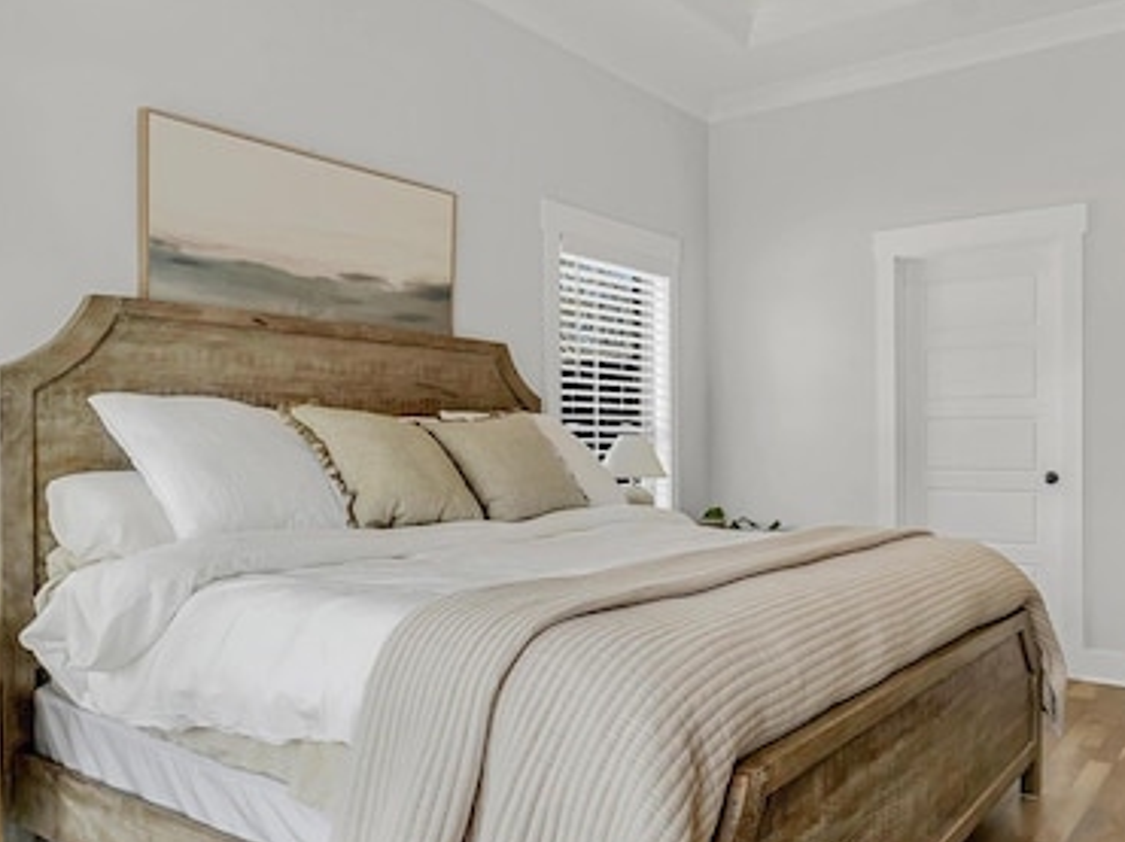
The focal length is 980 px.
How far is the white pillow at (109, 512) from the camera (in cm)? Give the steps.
Edge pixels: (50, 535), (163, 509)
Physical span ≈ 27.6 cm
Span in the image = sqrt((163 - 50)^2 + (535 - 509)^2) = 116 px
Distance from the camera = focal length * physical span / span in the image = 980 * 27.6 / 116 = 233.2 cm
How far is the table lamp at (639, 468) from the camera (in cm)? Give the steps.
Edge pixels: (635, 432), (635, 501)
Physical span ≈ 29.4 cm
Span in the image = 501 - 432 = 69 px
Distance from the camera = focal length * physical span / span in the image = 980 * 29.4 / 69 = 417.6 cm
